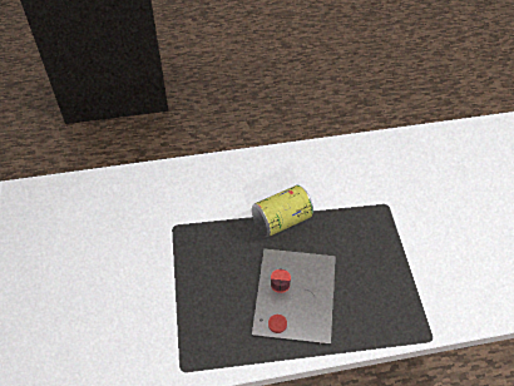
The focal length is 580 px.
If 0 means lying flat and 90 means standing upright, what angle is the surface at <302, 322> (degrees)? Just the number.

0

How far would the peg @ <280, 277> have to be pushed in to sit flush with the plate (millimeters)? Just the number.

26

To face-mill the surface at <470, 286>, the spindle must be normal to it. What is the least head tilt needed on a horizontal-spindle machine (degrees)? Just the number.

90

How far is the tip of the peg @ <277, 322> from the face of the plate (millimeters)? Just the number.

8

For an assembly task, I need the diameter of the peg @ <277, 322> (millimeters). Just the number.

36

